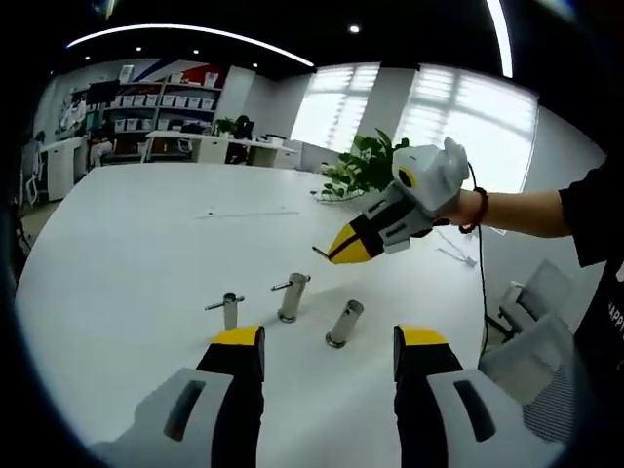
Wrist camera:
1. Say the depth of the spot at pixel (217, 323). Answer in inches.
7.8 in
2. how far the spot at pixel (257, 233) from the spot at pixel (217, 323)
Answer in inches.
9.5 in
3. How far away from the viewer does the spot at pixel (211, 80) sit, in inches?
130.7 in
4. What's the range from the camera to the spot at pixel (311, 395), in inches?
6.3 in
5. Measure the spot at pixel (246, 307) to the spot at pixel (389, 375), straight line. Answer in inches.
7.8 in
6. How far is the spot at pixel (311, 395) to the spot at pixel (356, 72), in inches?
169.7 in
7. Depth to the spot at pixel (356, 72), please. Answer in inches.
115.4 in
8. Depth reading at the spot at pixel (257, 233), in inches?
16.3 in
